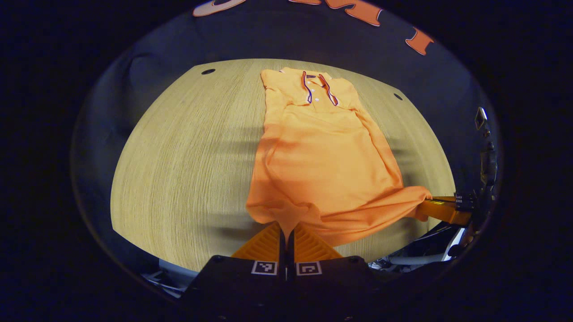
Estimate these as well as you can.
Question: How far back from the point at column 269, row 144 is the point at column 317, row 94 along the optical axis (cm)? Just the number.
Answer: 10.6

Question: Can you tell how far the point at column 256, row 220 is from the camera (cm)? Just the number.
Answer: 17.3

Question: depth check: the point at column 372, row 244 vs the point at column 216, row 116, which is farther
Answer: point at column 216, row 116

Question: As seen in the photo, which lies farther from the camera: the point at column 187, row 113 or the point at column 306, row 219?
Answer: point at column 187, row 113

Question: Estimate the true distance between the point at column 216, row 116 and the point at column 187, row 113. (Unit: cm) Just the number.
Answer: 9.0

